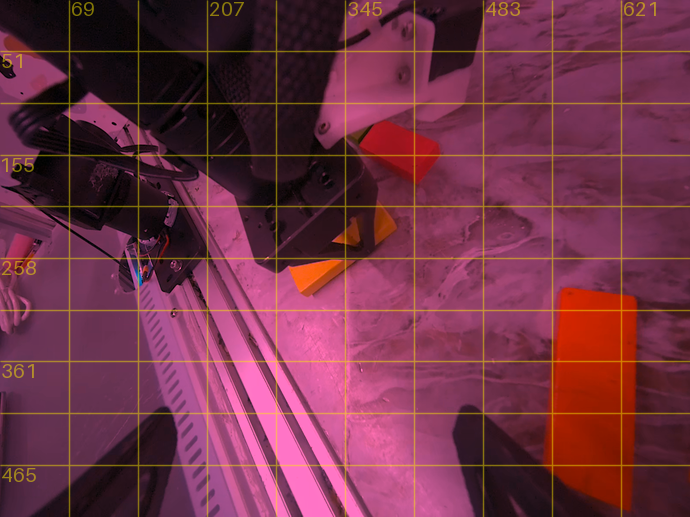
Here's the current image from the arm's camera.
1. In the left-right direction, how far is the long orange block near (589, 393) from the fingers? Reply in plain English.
Maybe 13.0 centimetres right.
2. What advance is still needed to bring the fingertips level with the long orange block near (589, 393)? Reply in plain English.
Still 3.5 centimetres.
